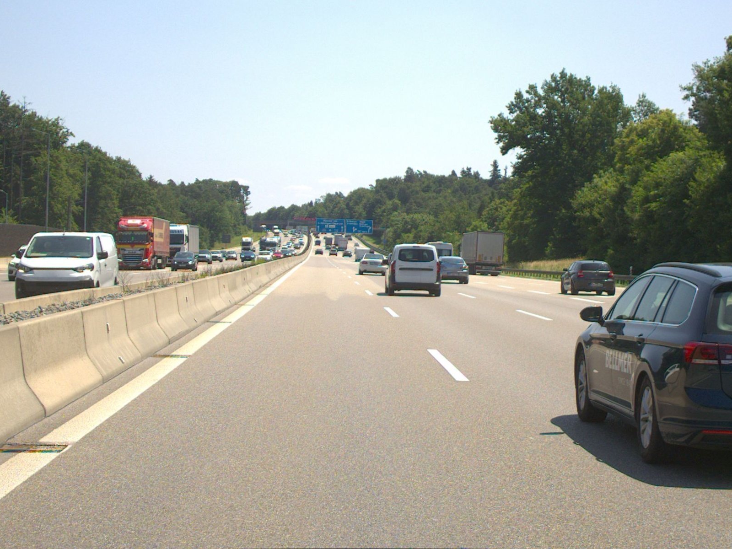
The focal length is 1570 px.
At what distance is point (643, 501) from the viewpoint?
9.81 m

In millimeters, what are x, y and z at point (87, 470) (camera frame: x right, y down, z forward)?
(-1899, 1333, 10684)

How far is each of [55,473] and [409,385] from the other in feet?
25.5

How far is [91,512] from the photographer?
361 inches

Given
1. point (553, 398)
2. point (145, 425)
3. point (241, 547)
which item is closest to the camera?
point (241, 547)

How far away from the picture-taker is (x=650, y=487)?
34.0 ft

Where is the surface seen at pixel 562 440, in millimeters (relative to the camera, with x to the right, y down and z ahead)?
(1610, 1353, 12867)

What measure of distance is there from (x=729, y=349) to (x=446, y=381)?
893 centimetres

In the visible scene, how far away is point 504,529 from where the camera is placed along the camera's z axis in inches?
343

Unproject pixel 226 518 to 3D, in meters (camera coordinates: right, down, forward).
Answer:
(-0.80, 1.39, 8.99)

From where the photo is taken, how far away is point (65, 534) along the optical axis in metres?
8.38

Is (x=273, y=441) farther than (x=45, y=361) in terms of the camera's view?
No

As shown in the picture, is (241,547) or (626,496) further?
(626,496)

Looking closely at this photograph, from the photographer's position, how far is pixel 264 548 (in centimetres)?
799

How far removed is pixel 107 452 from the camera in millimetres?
11688

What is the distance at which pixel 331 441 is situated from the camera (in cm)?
1264

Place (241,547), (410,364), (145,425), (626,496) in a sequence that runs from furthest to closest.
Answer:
1. (410,364)
2. (145,425)
3. (626,496)
4. (241,547)

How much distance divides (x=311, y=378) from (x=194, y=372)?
4.94 ft

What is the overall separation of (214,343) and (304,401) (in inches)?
349

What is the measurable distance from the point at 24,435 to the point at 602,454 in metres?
4.49

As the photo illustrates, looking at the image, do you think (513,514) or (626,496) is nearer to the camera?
(513,514)

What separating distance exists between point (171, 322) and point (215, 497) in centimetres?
1447

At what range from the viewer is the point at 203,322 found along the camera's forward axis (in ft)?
92.8
